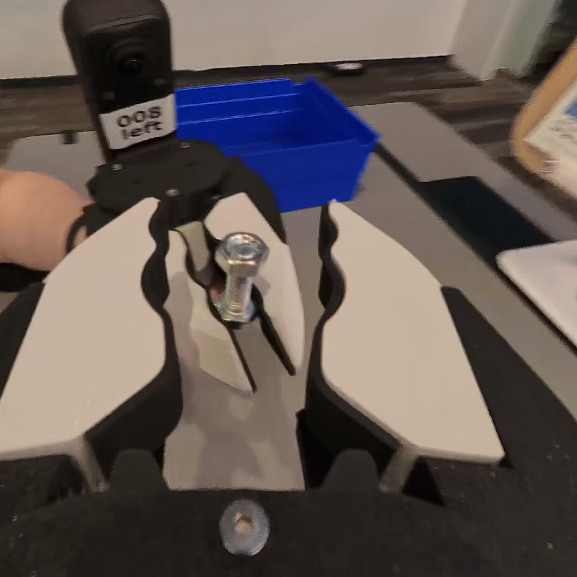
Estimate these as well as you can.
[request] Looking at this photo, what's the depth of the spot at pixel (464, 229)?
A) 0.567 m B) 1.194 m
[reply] A
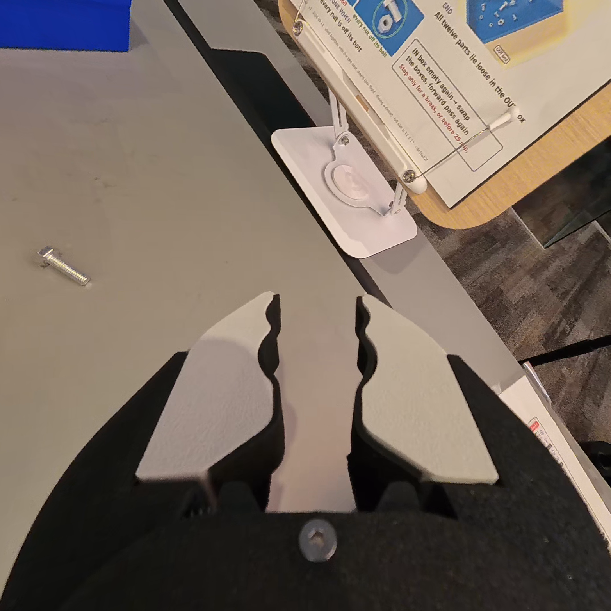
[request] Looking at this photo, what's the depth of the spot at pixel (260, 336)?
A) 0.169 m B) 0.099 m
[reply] B
